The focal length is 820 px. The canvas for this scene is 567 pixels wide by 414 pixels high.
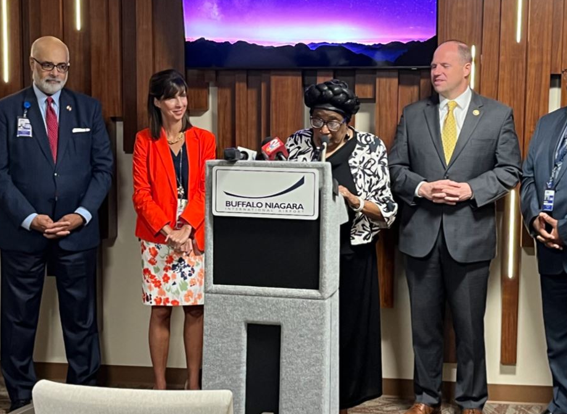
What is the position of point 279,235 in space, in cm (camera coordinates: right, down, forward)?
(-1, 10, 278)

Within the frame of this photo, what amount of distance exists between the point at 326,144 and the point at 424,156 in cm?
155

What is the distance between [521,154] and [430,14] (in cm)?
94

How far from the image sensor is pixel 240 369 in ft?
9.17

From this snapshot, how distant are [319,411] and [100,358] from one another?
2397 mm

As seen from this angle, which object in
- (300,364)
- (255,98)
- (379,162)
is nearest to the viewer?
(300,364)

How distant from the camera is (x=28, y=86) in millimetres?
4865

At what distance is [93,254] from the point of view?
461cm

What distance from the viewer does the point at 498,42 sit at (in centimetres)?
457

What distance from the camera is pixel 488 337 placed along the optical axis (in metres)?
4.81

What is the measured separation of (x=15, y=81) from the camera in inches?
191

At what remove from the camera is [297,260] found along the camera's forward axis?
109 inches

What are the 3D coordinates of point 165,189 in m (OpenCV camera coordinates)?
(-0.62, -0.09, 4.25)

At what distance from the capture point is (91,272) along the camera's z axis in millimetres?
4595

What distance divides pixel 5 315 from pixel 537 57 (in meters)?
3.26

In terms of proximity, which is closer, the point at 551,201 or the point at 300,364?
the point at 300,364

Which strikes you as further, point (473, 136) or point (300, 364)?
point (473, 136)

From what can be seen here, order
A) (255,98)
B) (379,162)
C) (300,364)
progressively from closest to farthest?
(300,364) < (379,162) < (255,98)

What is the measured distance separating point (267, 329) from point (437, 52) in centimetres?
216

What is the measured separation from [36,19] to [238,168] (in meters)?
2.61

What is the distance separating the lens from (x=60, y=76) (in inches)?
175

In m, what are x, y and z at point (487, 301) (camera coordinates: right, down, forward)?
(1.18, 0.54, 4.80)
